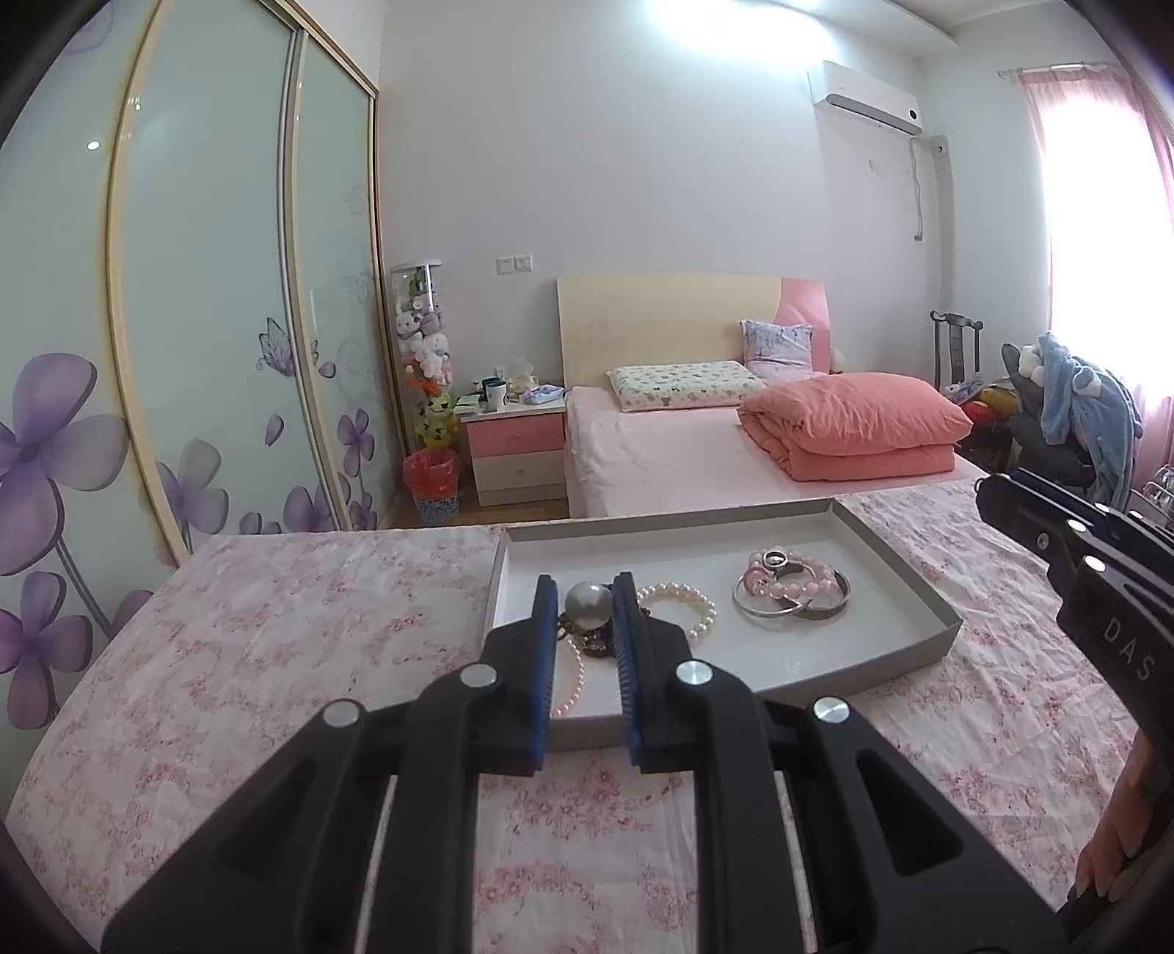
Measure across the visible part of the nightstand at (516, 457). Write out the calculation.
Physical span ≈ 46.3 cm
Edges: (511, 402), (521, 501)
Span in pixels = √((521 − 511)² + (501 − 402)²) = 100 px
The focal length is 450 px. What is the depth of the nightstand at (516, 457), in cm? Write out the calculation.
Distance from the camera = focal length × physical span / span in pixels = 450 × 46.3 / 100 = 208.3 cm
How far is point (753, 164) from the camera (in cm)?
186.3
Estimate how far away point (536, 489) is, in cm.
207.9
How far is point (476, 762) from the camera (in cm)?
6.1
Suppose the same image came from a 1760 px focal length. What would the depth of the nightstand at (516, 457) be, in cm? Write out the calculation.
Distance from the camera = focal length × physical span / span in pixels = 1760 × 46.3 / 100 = 814.9 cm
